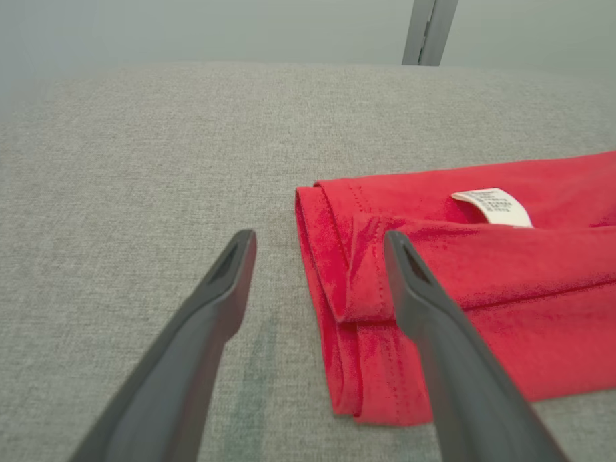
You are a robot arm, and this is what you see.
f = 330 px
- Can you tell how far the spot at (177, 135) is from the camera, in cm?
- ~22.2cm.
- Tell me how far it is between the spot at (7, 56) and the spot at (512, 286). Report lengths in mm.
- ~858mm.
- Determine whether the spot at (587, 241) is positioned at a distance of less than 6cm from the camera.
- No.
